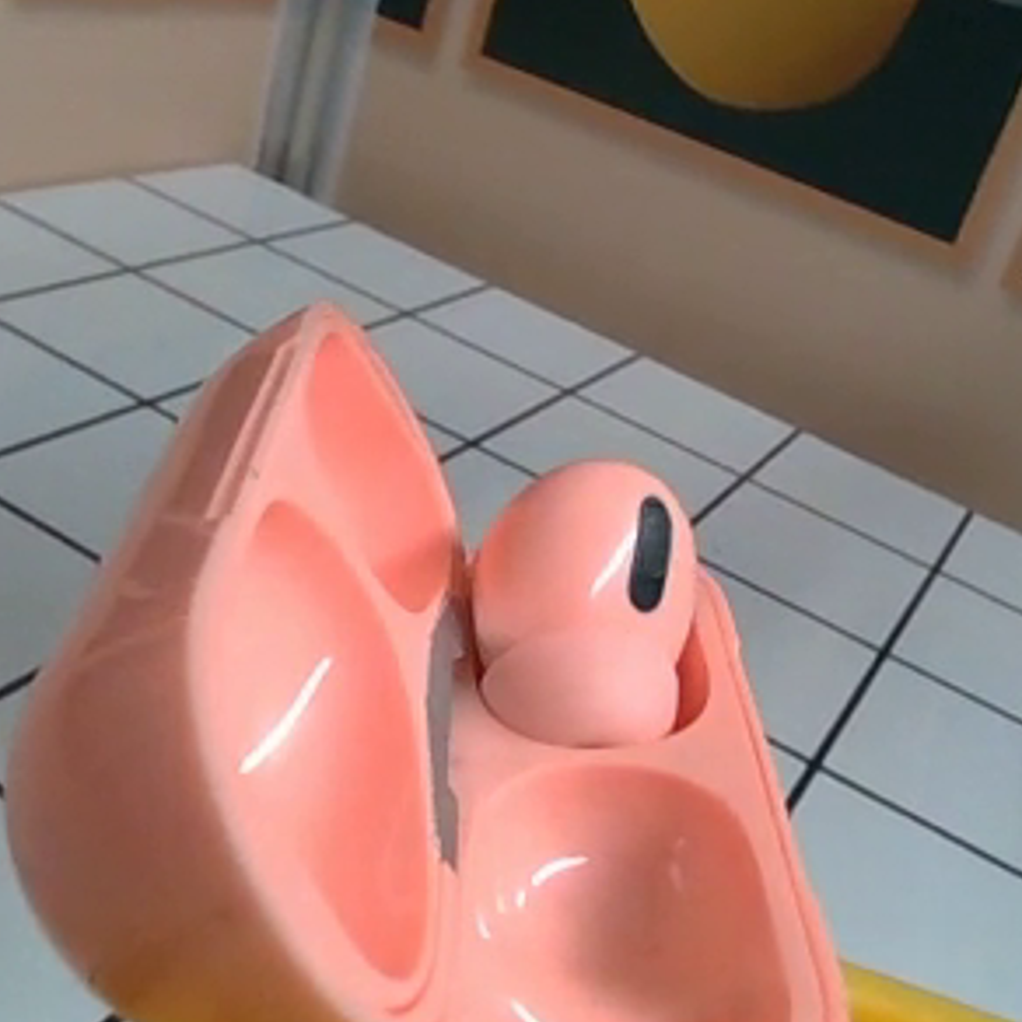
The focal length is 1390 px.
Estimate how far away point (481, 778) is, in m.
0.08
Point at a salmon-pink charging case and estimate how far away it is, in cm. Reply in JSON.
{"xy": [610, 1002], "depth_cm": 7.2}
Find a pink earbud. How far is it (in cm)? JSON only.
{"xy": [586, 572], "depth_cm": 8.6}
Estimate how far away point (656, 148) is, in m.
0.81
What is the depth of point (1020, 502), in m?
0.77
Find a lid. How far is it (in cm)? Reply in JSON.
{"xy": [222, 782], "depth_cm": 5.6}
